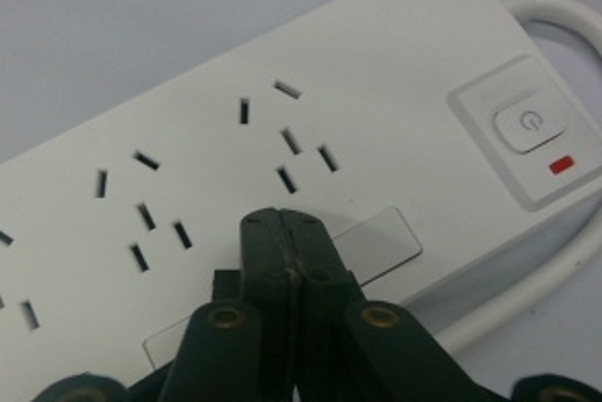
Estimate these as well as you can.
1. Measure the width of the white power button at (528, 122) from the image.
Around 13 mm
